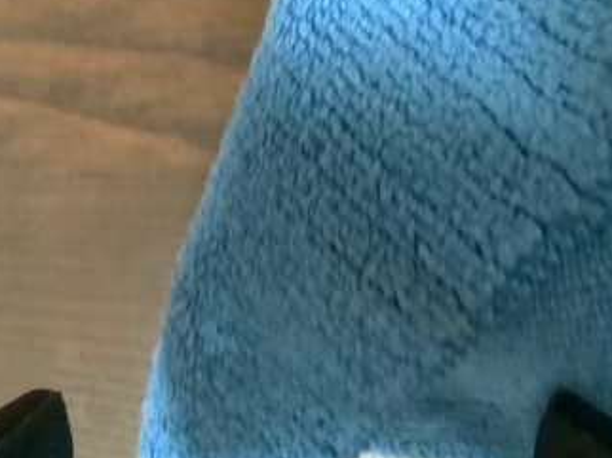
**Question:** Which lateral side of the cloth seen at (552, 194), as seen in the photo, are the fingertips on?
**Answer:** left

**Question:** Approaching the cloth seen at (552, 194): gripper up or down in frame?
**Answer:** up

